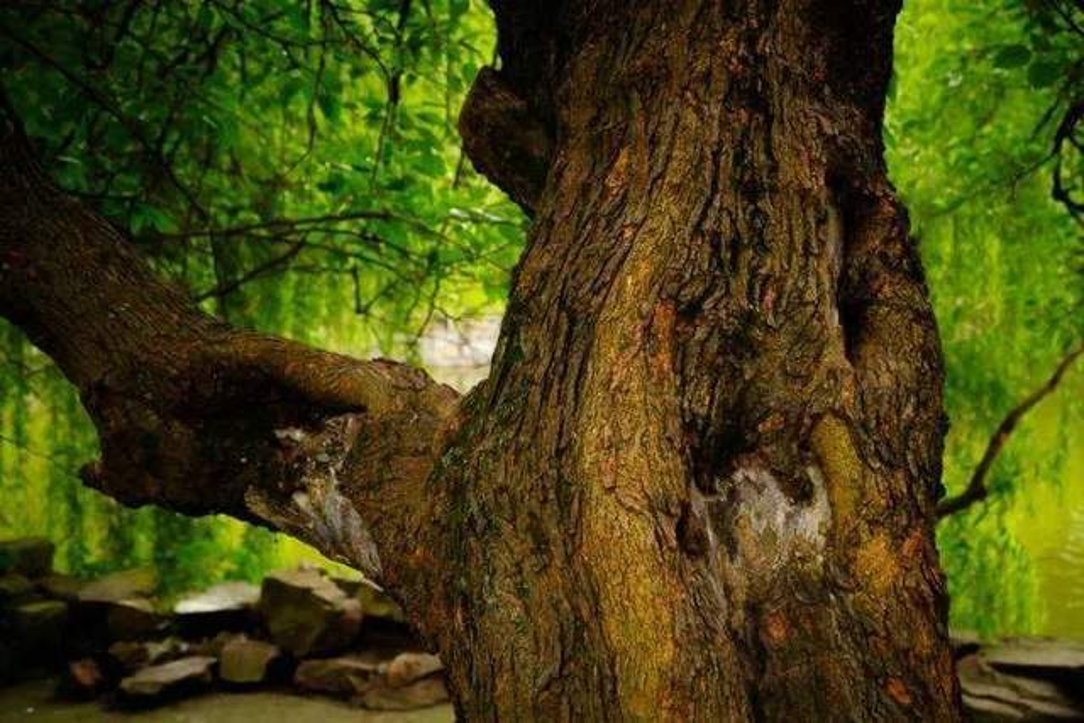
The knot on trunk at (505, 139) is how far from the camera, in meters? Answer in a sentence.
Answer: It's 1.73 m away.
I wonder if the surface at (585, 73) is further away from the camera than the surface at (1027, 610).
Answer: Nope.
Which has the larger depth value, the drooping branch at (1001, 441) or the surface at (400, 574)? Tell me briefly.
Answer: Probably the drooping branch at (1001, 441).
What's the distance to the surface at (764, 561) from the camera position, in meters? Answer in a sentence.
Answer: I'd say 1.49 m.
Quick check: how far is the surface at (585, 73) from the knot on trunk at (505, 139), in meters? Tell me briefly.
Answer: Somewhere around 0.16 m.
